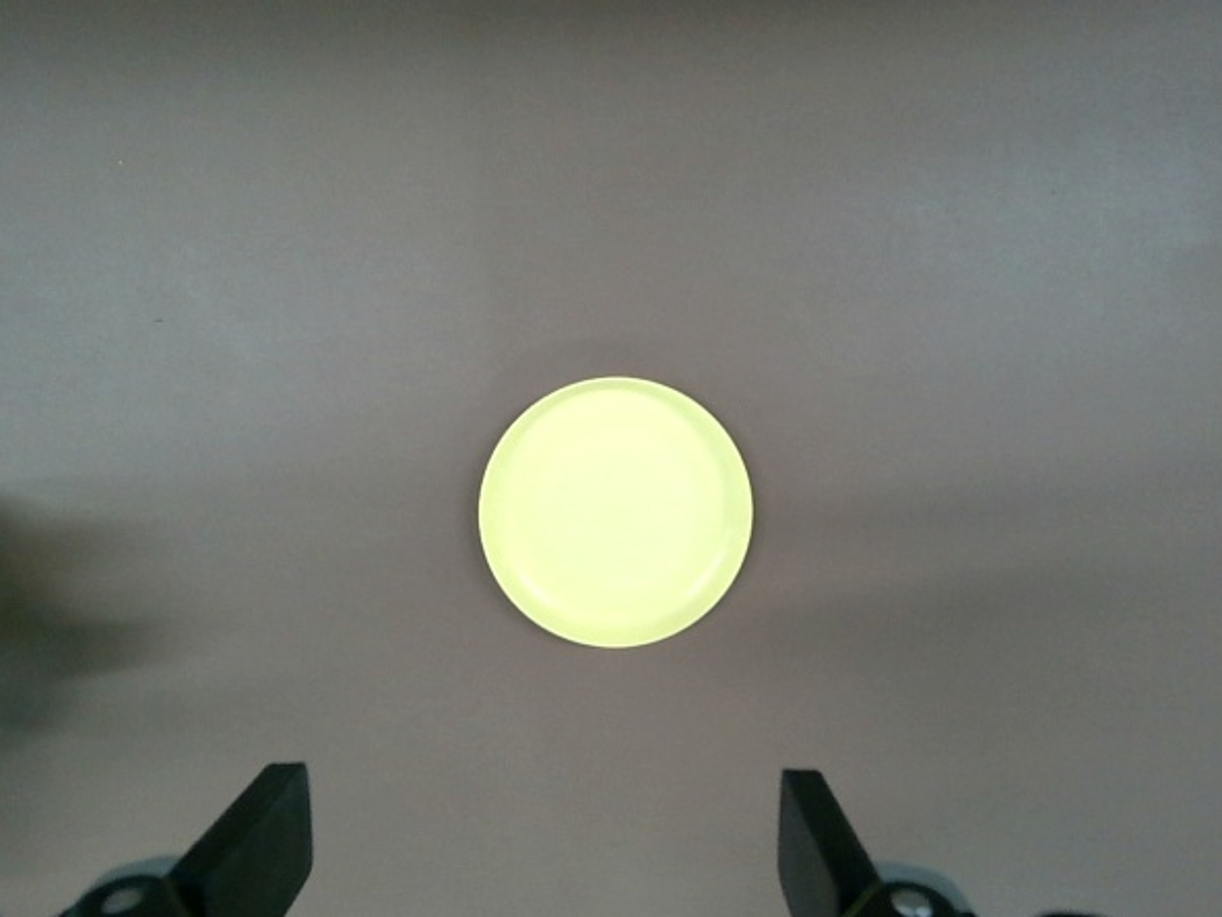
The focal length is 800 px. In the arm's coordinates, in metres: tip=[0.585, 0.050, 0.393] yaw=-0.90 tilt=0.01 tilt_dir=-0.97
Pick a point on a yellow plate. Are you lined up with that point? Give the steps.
Yellow plate: pixel (616, 490)
Going straight down, the gripper lands at: (577, 520)
Gap right in the picture ≈ 0.026 m
Gap up in the picture ≈ 0.020 m
Picture right, in the arm's axes = (cos(yaw), sin(yaw)) = (cos(-0.90), sin(-0.90)) = (0.622, -0.783)
Picture up, in the arm's axes = (-sin(yaw), cos(yaw)) = (0.783, 0.622)
Move = gap right × picture right + gap up × picture up = 0.026 × (0.622, -0.783) + 0.020 × (0.783, 0.622) = (0.032, -0.008) m
Target = tip + move = (0.585, 0.050) + (0.032, -0.008) = (0.617, 0.042) m
Length of the move = √(0.032² + (-0.008)²) = 0.033 m
Lined up (within 0.02 m)? 0.033 ≥ 0.02, so no
